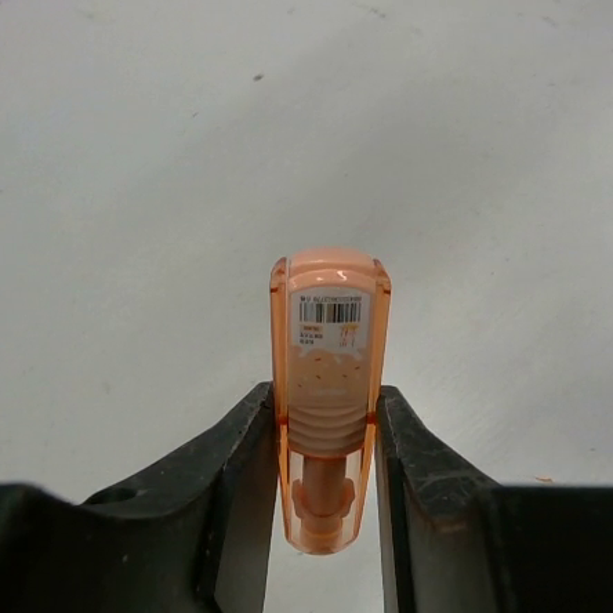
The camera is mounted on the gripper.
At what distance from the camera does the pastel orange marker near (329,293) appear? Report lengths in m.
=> 0.115
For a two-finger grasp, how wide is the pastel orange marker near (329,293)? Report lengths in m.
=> 0.024
